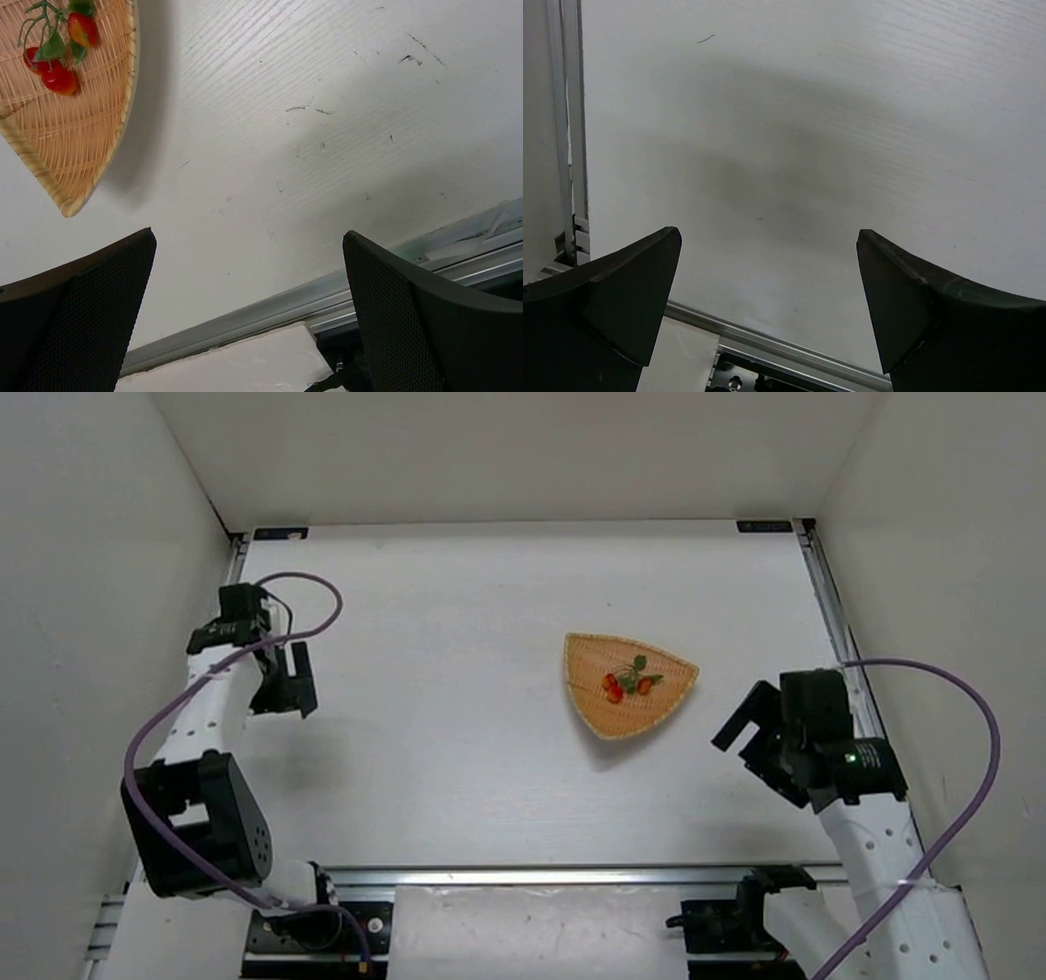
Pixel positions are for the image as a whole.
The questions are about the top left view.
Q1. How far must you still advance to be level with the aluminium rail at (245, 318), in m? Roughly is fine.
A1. 0.04 m.

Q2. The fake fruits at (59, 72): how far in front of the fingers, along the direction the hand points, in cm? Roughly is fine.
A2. 18 cm.

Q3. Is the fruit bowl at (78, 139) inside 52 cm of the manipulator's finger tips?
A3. Yes.

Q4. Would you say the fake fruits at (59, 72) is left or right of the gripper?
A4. Left.

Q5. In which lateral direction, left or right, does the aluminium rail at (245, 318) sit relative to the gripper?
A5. Left.

